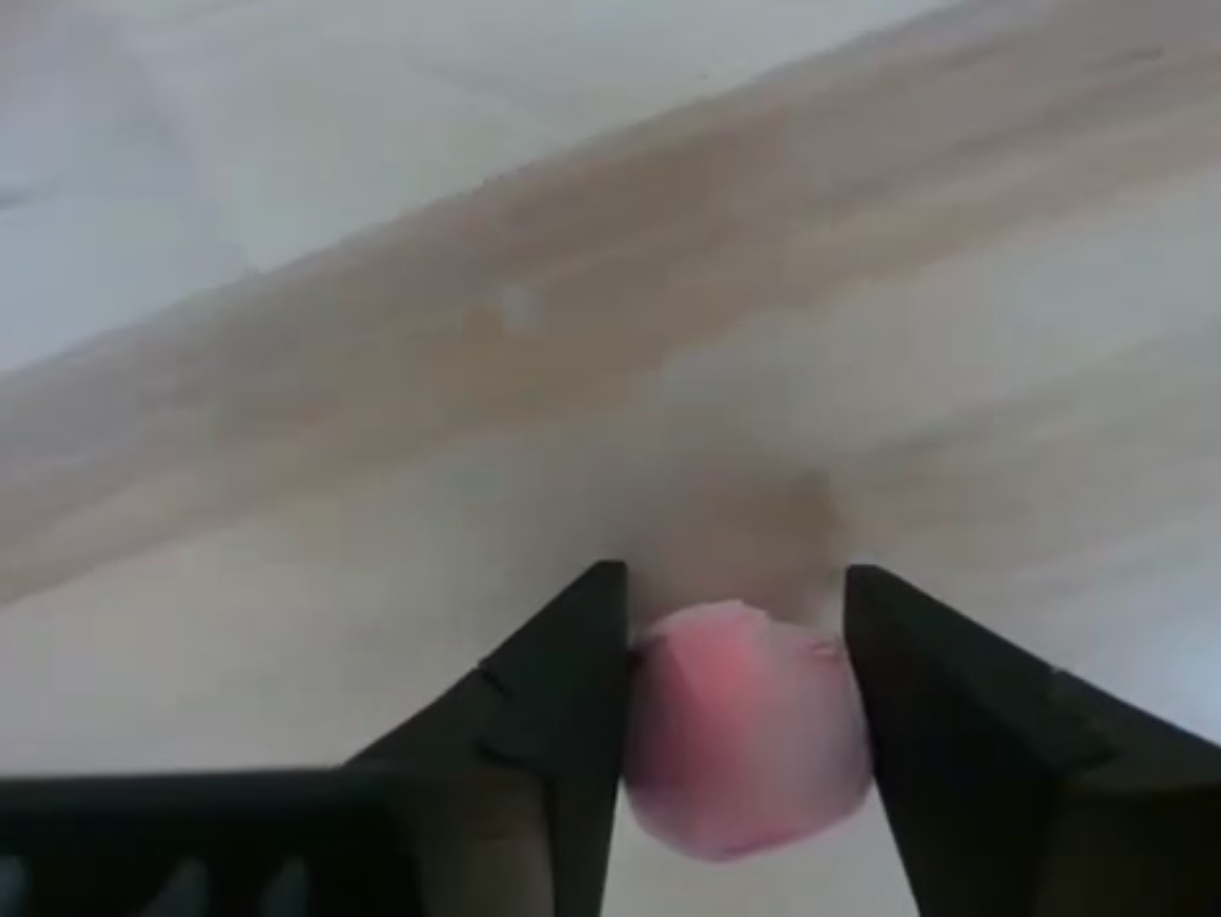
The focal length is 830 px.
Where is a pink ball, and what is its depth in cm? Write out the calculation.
Location: (749, 752)
Edge pixels: (724, 604), (759, 850)
Apparent size = sqrt((759 - 724)^2 + (850 - 604)^2) = 248 px
True size ≈ 2.7 cm
Distance = focal length * true size / apparent size = 830 * 2.7 / 248 = 9.0 cm
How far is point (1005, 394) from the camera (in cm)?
10.7
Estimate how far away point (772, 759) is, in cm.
8.9
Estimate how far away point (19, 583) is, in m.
0.11
